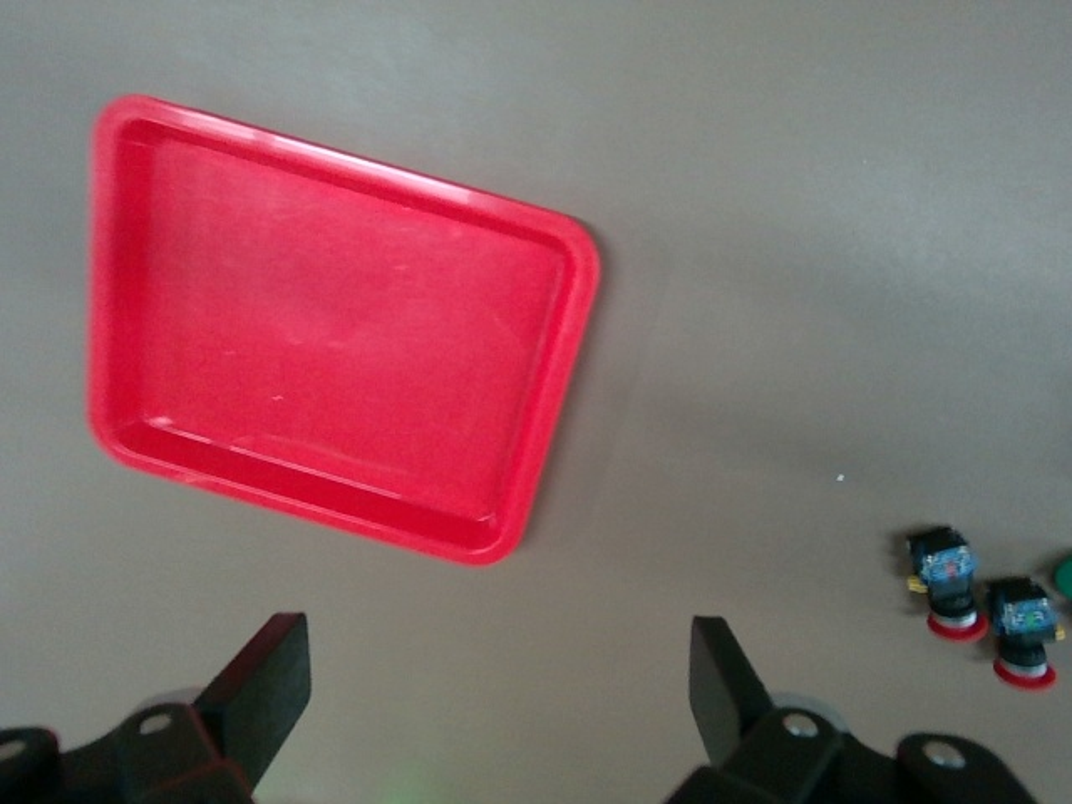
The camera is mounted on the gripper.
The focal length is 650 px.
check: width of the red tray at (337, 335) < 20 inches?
Yes.
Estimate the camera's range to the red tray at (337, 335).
18.4 inches.
